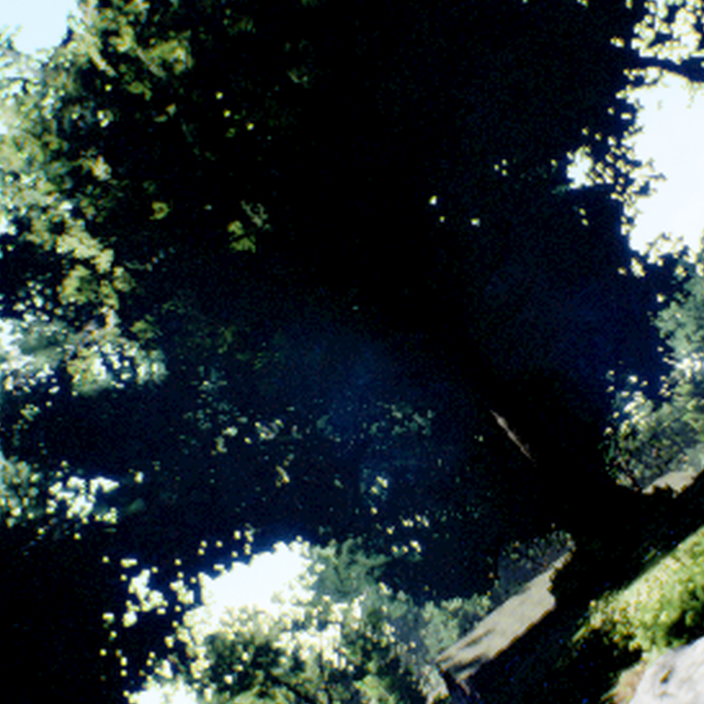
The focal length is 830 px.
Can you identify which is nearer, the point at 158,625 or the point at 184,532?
the point at 184,532

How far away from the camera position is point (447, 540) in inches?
1638

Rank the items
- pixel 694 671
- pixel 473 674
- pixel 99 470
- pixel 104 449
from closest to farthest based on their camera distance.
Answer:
pixel 694 671 < pixel 104 449 < pixel 99 470 < pixel 473 674

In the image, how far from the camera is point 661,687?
39.7ft

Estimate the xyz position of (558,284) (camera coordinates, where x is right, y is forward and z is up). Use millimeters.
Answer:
(10615, 40825, 3420)

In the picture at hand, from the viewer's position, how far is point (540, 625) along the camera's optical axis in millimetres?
49744

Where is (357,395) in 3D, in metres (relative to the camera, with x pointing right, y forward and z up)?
(0.33, 27.67, -1.45)

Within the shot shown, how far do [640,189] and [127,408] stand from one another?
74.7ft

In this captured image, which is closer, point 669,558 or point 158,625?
point 669,558

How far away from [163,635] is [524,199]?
2352 centimetres

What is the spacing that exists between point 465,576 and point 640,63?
2702cm

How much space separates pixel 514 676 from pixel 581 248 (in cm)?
2352

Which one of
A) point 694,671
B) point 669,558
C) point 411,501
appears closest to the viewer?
point 694,671

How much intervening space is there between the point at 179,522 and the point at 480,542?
19569 millimetres

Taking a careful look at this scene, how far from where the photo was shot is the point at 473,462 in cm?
4413

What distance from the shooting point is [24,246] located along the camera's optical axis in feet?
102

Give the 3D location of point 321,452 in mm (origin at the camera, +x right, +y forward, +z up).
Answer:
(-998, 32398, -3891)

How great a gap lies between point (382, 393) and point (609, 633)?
554 inches

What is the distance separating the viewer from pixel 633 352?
47679 millimetres

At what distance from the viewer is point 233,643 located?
58646mm

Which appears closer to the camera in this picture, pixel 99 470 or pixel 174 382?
pixel 174 382

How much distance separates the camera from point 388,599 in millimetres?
43032

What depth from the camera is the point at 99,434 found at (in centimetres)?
3165
